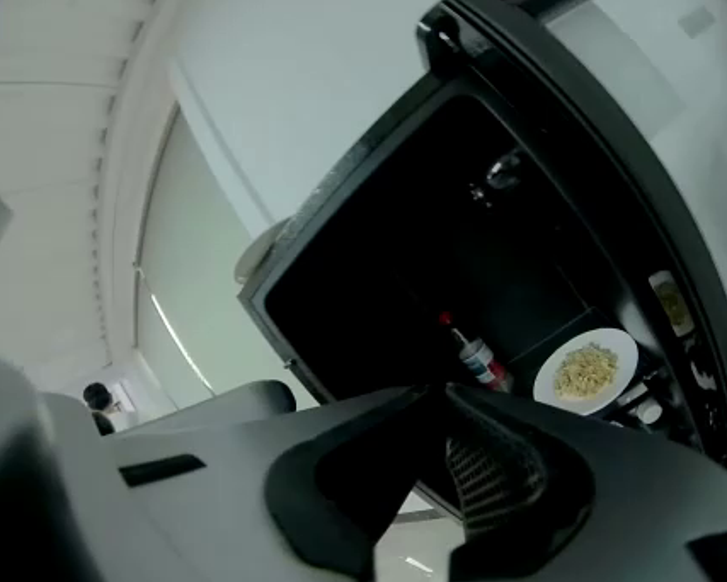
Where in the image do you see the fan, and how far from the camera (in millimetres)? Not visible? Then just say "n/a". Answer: n/a
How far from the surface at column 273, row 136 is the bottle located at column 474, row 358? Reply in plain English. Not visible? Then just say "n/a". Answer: That's roughly 792 millimetres.
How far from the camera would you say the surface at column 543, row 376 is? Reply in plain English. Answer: 307 millimetres or so.
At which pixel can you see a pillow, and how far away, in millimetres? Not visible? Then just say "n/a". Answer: n/a
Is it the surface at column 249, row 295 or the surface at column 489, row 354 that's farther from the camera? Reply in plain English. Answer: the surface at column 489, row 354
